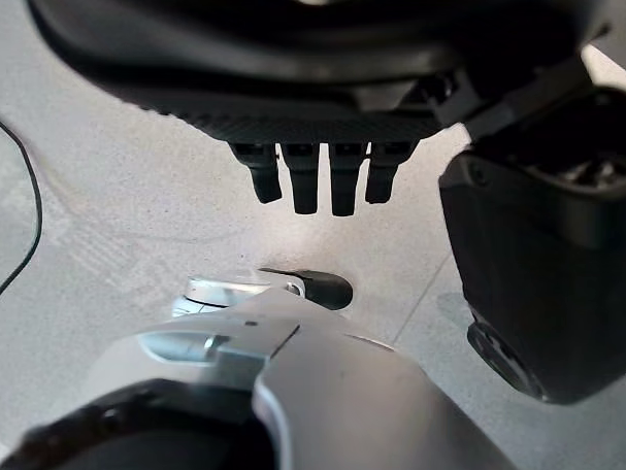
The z-distance from the camera to the point at (190,404) is 102 mm.
The z-distance from the camera to the point at (194,145) is 598 mm.
The point at (317,53) and the point at (114,417) differ in depth, and the closer of them is the point at (317,53).
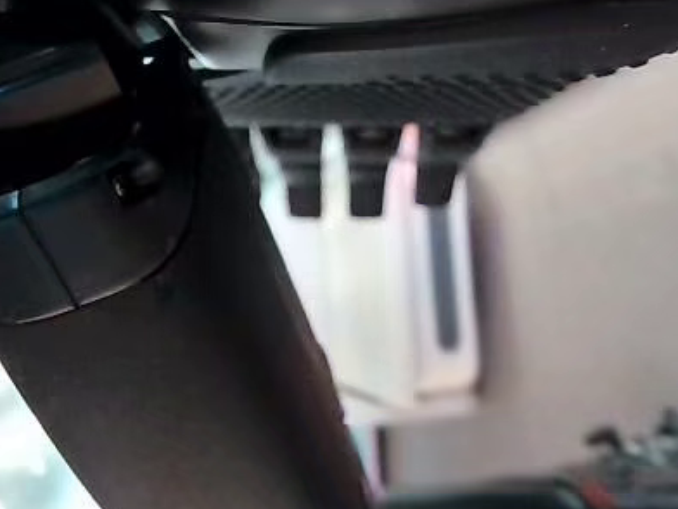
The z-distance from the camera to the point at (185,248) is 60 mm.
The z-distance from the camera to the point at (351,45) is 64 mm.
The point at (469,137) and the point at (101,468) differ in depth, and the closer of them is the point at (101,468).
